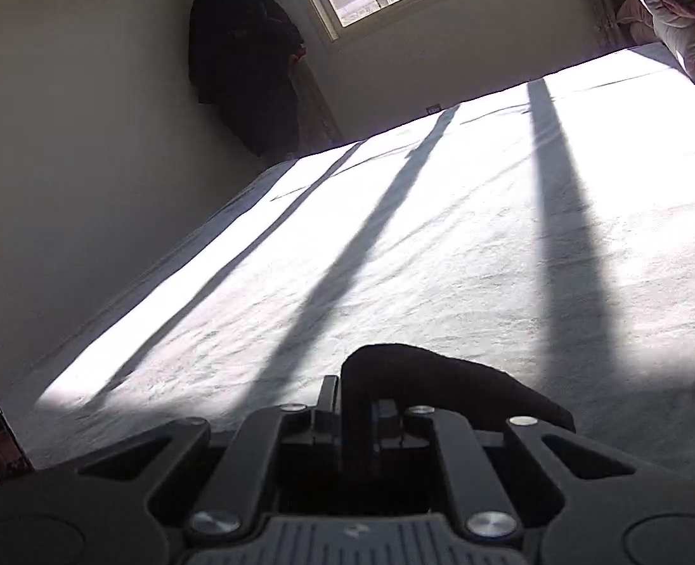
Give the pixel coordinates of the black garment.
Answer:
(449, 378)

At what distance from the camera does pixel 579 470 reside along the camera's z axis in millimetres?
71

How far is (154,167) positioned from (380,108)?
1267mm

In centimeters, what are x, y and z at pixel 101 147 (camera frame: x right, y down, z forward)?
(-107.6, -58.2, 179.8)

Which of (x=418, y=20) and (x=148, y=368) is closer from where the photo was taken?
(x=148, y=368)

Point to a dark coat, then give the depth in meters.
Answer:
(240, 54), 2.212 meters

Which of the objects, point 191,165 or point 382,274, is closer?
point 382,274

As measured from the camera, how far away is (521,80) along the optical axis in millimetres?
2130

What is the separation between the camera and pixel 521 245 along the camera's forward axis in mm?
459

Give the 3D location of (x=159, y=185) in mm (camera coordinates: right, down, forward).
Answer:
(-874, -447, 2039)

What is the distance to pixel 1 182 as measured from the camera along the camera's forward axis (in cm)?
138.6

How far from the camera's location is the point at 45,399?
742 millimetres

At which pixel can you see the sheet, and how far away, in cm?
(475, 245), 50.0 cm

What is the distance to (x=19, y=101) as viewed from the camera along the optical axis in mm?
1451

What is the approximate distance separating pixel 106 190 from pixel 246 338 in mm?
1596

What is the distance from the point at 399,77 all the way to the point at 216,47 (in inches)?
39.39

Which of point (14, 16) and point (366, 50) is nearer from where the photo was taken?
point (14, 16)

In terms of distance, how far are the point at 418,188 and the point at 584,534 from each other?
77.4 centimetres

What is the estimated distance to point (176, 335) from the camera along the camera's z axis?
0.698 m

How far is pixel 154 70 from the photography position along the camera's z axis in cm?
209.8
